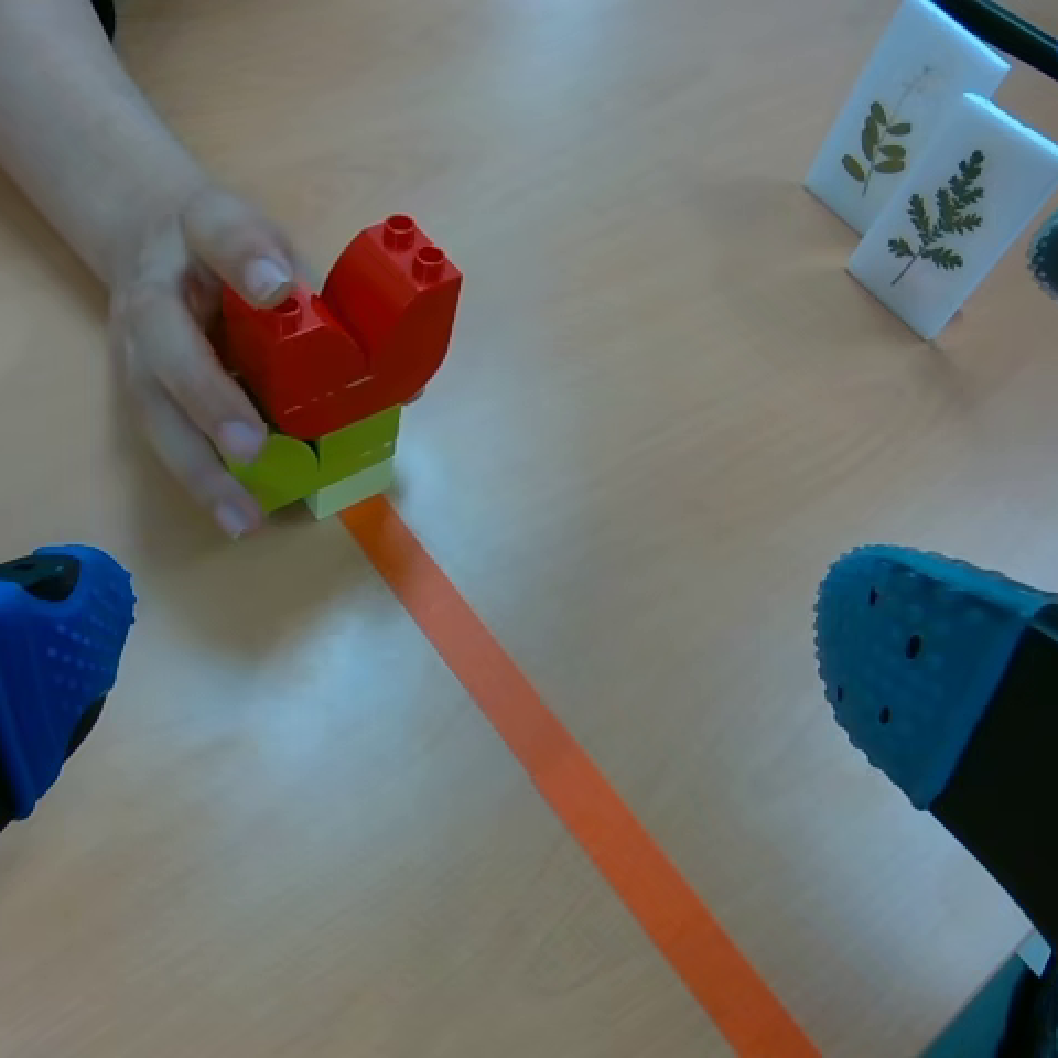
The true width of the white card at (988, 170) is 51mm.
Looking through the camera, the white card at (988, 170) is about 336mm away.
